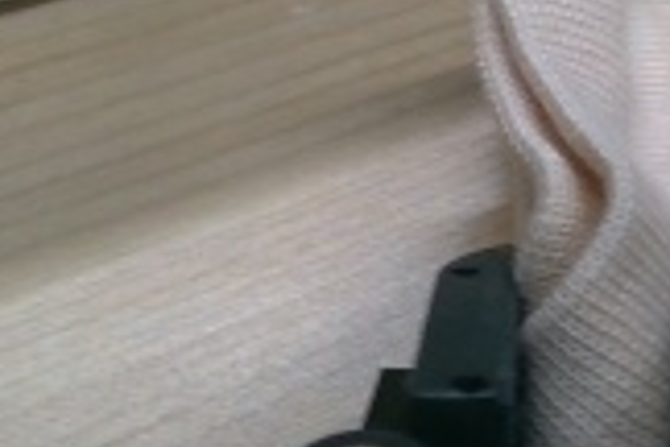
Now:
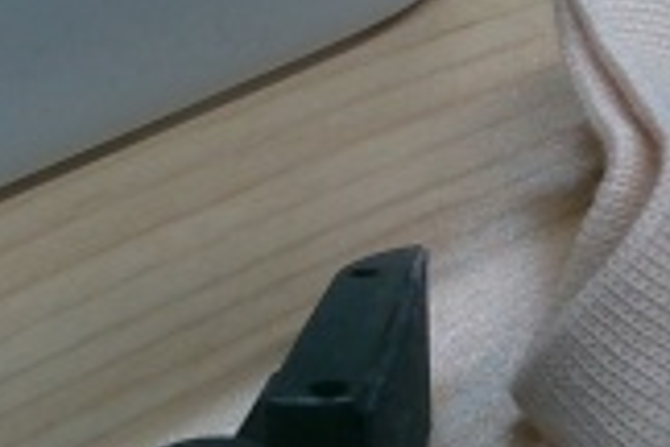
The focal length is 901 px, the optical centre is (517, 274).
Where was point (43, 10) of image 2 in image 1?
out of view
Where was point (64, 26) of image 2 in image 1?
out of view
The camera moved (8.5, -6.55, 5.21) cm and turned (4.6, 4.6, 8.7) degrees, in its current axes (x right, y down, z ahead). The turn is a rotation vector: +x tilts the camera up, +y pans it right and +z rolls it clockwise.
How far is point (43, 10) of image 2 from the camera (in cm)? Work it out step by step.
Same point in image 1: out of view, so can't triangulate
Estimated depth: about 10.2 cm
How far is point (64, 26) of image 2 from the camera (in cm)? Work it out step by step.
Same point in image 1: out of view, so can't triangulate
Estimated depth: about 10.5 cm
